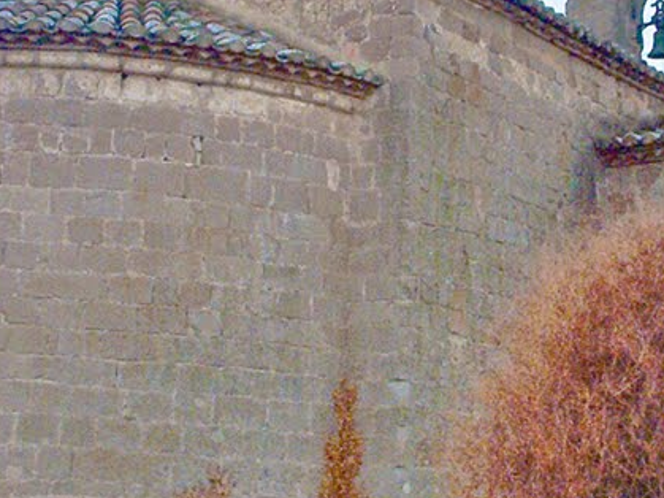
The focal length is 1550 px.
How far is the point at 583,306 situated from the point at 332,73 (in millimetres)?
5263

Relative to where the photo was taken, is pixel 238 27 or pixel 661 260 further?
pixel 238 27

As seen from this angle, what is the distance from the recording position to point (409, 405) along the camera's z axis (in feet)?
34.1

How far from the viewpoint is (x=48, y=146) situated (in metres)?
9.93

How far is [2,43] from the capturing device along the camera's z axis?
32.8 feet

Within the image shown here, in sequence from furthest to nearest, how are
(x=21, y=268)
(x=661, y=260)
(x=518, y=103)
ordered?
1. (x=518, y=103)
2. (x=21, y=268)
3. (x=661, y=260)

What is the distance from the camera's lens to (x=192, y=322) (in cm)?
994

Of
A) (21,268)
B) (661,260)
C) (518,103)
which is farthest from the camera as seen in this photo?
(518,103)

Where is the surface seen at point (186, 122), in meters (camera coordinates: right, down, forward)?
(-0.96, -0.82, 10.19)

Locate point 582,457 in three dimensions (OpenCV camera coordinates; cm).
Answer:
(87, 73, 538)

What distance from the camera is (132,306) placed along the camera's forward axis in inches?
386

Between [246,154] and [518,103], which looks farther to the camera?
[518,103]

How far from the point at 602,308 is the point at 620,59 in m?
8.09

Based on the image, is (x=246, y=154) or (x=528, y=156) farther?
(x=528, y=156)

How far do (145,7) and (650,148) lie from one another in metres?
4.56

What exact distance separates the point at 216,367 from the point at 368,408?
1116 millimetres

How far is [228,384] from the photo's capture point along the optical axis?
9.98m

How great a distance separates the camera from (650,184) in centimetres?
1318

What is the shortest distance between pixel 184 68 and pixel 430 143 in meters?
1.91

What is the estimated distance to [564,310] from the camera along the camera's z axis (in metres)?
5.70

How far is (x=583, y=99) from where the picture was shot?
1313 cm

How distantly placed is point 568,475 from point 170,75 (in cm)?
548

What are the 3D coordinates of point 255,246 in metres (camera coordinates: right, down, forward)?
(-0.50, -0.02, 10.24)
